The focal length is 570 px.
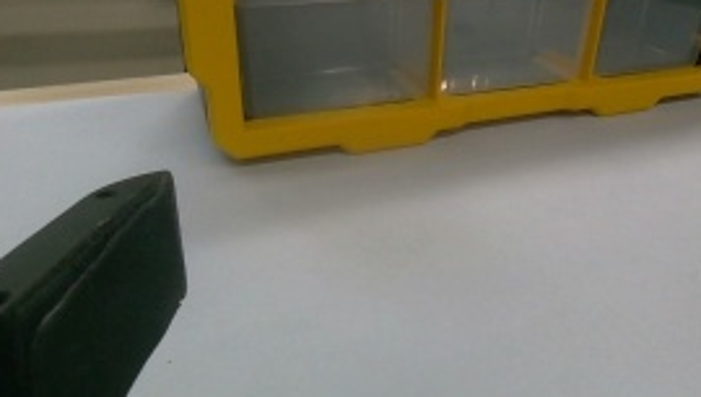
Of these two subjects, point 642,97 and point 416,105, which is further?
point 642,97

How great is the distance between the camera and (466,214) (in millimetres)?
286

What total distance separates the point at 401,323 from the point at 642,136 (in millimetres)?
248

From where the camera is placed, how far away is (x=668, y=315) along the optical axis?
224 millimetres

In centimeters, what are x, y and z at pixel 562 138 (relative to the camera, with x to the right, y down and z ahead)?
(14.0, -3.9, 36.1)

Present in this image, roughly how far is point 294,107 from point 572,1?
0.642 ft

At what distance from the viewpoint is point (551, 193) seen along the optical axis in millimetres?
304

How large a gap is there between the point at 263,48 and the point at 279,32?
0.01 metres

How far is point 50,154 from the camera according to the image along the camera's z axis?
0.34m

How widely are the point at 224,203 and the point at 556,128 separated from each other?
22.7cm

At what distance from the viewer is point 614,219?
0.925ft

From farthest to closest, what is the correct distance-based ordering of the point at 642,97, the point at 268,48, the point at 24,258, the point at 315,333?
the point at 642,97
the point at 268,48
the point at 315,333
the point at 24,258

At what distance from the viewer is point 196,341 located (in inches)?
8.46

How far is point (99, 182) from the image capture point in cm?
31.1

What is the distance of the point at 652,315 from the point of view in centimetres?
22.4

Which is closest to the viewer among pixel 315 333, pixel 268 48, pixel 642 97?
pixel 315 333

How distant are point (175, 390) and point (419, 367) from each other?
0.08 meters

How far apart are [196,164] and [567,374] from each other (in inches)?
8.83

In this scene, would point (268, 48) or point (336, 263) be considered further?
point (268, 48)

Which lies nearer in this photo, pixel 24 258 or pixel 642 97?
pixel 24 258

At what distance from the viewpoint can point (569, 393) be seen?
193 mm

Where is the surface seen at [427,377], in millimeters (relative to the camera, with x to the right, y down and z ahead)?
(27, 62, 200)

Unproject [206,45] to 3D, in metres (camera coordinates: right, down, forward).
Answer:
(-0.071, -0.076, 0.280)
